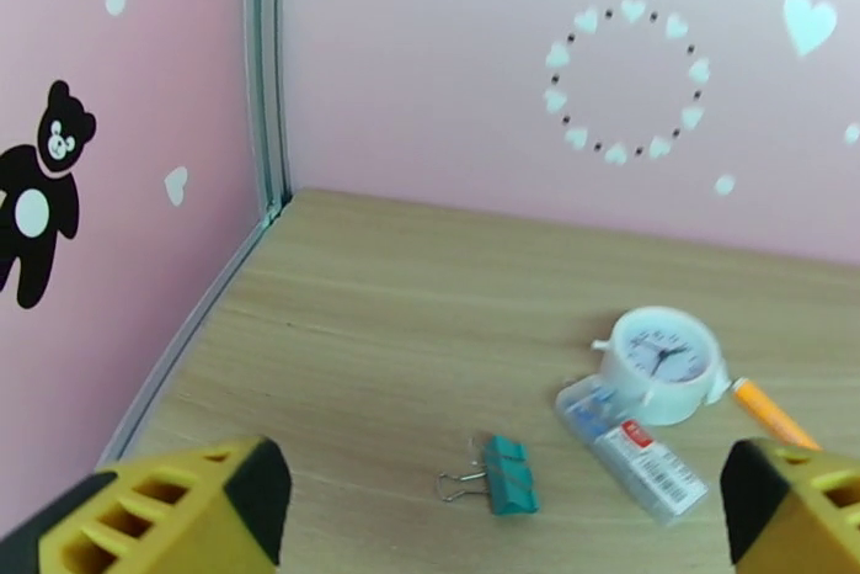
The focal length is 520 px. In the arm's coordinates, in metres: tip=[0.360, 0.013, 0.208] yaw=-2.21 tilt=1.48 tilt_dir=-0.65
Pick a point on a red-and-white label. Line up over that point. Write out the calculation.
Red-and-white label: pixel (635, 450)
Where the gripper would land: below the image
Offset right in the image ≈ 0.105 m
Offset up in the image ≈ 0.128 m
Image right, in the arm's axes = (cos(yaw), sin(yaw)) = (cos(-2.21), sin(-2.21)) = (-0.597, -0.803)
Image up, in the arm's axes = (-sin(yaw), cos(yaw)) = (0.803, -0.597)
Move = offset right × image right + offset up × image up = 0.105 × (-0.597, -0.803) + 0.128 × (0.803, -0.597) = (0.040, -0.161) m
Goal = tip + move = (0.360, 0.013) + (0.040, -0.161) = (0.400, -0.148) m
Length of the move = √(0.040² + (-0.161)²) = 0.166 m
Already lined up (within 0.02 m)? 0.166 ≥ 0.02, so no
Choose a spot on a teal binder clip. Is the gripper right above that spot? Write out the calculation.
Teal binder clip: pixel (505, 473)
Where the gripper would land: below the image
Offset right in the image ≈ 0.019 m
Offset up in the image ≈ 0.112 m
Image right, in the arm's axes = (cos(yaw), sin(yaw)) = (cos(-2.21), sin(-2.21)) = (-0.597, -0.803)
Image up, in the arm's axes = (-sin(yaw), cos(yaw)) = (0.803, -0.597)
Move = offset right × image right + offset up × image up = 0.019 × (-0.597, -0.803) + 0.112 × (0.803, -0.597) = (0.079, -0.082) m
Goal = tip + move = (0.360, 0.013) + (0.079, -0.082) = (0.439, -0.069) m
Length of the move = √(0.079² + (-0.082)²) = 0.114 m
Lined up (within 0.02 m)? 0.114 ≥ 0.02, so no
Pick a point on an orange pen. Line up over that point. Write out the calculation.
Orange pen: pixel (772, 414)
Where the gripper would land: below the image
Offset right in the image ≈ 0.231 m
Offset up in the image ≈ 0.155 m
Image right, in the arm's axes = (cos(yaw), sin(yaw)) = (cos(-2.21), sin(-2.21)) = (-0.597, -0.803)
Image up, in the arm's axes = (-sin(yaw), cos(yaw)) = (0.803, -0.597)
Move = offset right × image right + offset up × image up = 0.231 × (-0.597, -0.803) + 0.155 × (0.803, -0.597) = (-0.013, -0.278) m
Goal = tip + move = (0.360, 0.013) + (-0.013, -0.278) = (0.347, -0.265) m
Length of the move = √((-0.013)² + (-0.278)²) = 0.278 m
Already lined up (within 0.02 m)? 0.278 ≥ 0.02, so no
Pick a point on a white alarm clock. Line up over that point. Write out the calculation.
White alarm clock: pixel (663, 360)
Where the gripper would land: below the image
Offset right in the image ≈ 0.136 m
Offset up in the image ≈ 0.199 m
Image right, in the arm's axes = (cos(yaw), sin(yaw)) = (cos(-2.21), sin(-2.21)) = (-0.597, -0.803)
Image up, in the arm's axes = (-sin(yaw), cos(yaw)) = (0.803, -0.597)
Move = offset right × image right + offset up × image up = 0.136 × (-0.597, -0.803) + 0.199 × (0.803, -0.597) = (0.079, -0.228) m
Goal = tip + move = (0.360, 0.013) + (0.079, -0.228) = (0.439, -0.215) m
Length of the move = √(0.079² + (-0.228)²) = 0.241 m
Already lined up (within 0.02 m)? 0.241 ≥ 0.02, so no
